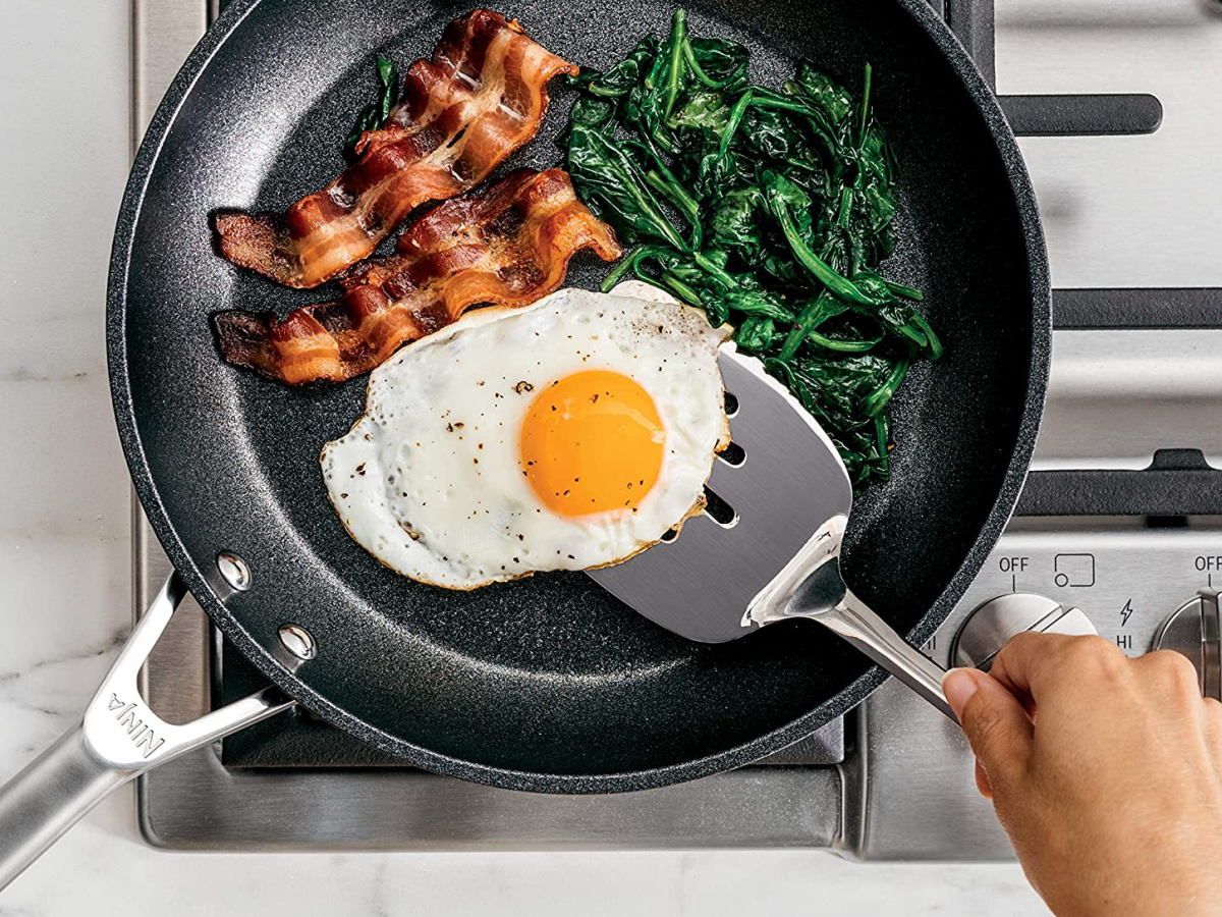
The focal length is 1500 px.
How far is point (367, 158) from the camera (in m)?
0.47
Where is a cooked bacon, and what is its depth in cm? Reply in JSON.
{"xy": [427, 279], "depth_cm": 47.2}
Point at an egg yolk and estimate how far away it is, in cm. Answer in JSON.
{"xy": [592, 444], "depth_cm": 44.9}
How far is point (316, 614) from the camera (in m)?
0.48
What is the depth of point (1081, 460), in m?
0.47
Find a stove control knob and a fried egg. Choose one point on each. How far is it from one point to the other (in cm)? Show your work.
Stove control knob: pixel (1012, 624), depth ≈ 44.9 cm
Fried egg: pixel (534, 439), depth ≈ 45.4 cm
Difference in the image plane ≈ 15.4 cm
Depth difference = 45.4 - 44.9 = 0.5 cm
Total distance = sqrt(difference in the image plane^2 + depth difference^2) = sqrt(15.4^2 + 0.5^2) = 15.4 cm
